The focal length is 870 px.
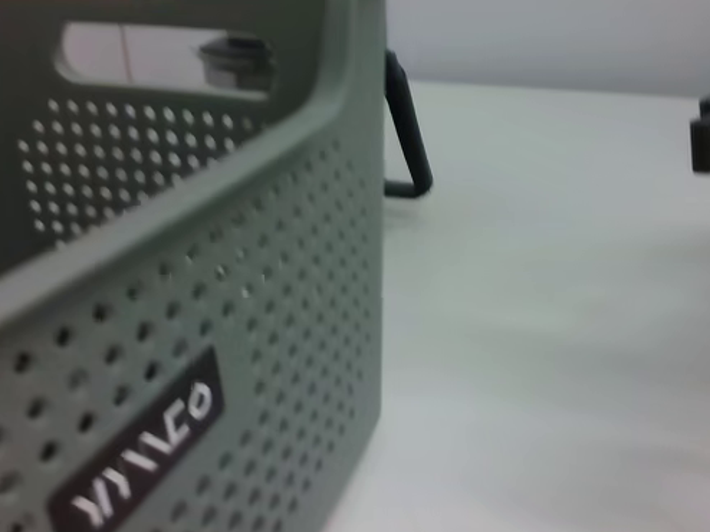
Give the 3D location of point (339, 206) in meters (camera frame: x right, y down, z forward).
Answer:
(-0.005, -0.019, 0.278)

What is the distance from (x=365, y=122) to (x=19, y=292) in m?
0.16

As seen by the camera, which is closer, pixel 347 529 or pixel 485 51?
pixel 347 529

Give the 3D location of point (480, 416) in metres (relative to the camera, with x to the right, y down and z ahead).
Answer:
(0.054, 0.065, 0.374)

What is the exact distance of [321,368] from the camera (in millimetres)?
280

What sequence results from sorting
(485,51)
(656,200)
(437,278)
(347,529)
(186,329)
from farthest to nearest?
(485,51)
(656,200)
(437,278)
(347,529)
(186,329)

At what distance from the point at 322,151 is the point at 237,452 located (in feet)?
0.29

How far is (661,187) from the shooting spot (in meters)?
0.60

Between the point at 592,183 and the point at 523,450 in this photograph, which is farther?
the point at 592,183

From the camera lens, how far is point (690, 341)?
420mm

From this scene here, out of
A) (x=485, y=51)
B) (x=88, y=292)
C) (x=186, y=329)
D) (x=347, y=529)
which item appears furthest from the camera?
(x=485, y=51)

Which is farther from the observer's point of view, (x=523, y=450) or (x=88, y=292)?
(x=523, y=450)

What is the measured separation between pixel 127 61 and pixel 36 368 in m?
0.45

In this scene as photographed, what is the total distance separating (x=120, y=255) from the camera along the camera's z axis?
0.17 meters

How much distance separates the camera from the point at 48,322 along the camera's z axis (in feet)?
0.53

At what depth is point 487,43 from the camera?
2.880 ft

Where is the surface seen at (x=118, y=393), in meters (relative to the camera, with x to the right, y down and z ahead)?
(-0.049, 0.027, 0.184)

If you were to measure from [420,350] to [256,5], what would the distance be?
0.585 feet

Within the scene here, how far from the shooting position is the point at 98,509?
184 millimetres

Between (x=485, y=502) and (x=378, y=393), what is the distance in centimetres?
5.8

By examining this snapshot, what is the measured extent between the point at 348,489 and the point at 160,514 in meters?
0.14

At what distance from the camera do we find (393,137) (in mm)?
697

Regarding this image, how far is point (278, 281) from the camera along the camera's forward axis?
0.24 metres
